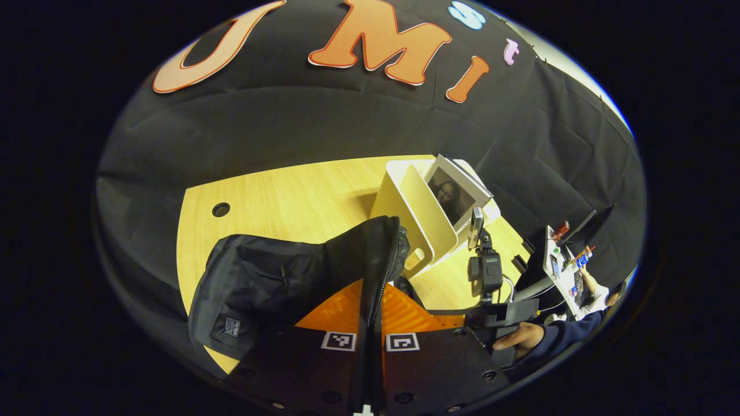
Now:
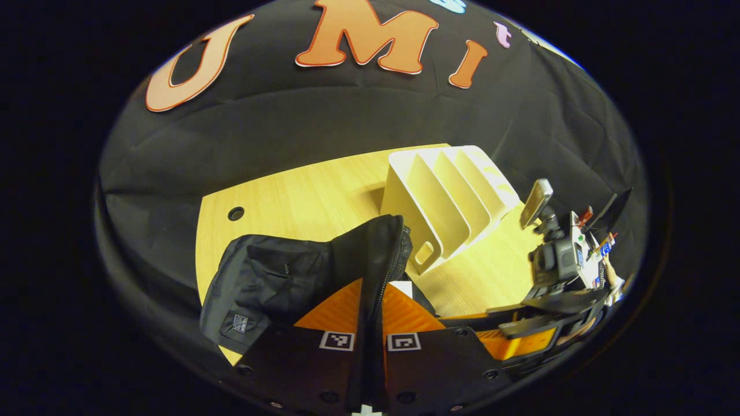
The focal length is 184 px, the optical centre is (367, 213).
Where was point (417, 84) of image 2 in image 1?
[416, 95]
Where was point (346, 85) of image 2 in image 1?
[349, 89]
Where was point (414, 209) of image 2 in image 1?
[408, 215]
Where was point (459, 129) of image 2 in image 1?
[446, 142]
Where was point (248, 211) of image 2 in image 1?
[234, 207]
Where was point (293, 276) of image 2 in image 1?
[289, 279]
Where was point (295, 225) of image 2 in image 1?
[283, 225]
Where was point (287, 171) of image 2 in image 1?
[276, 170]
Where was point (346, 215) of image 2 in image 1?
[335, 219]
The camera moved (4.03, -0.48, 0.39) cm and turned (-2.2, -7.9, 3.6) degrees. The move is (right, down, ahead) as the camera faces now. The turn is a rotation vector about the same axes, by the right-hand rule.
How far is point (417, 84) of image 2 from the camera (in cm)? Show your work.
In image 1: (416, 95)
Lens distortion: too large to triangulate
Depth by eye ≈ 46.9 cm
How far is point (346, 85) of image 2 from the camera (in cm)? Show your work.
In image 1: (349, 89)
Lens distortion: too large to triangulate
Depth by eye ≈ 39.8 cm
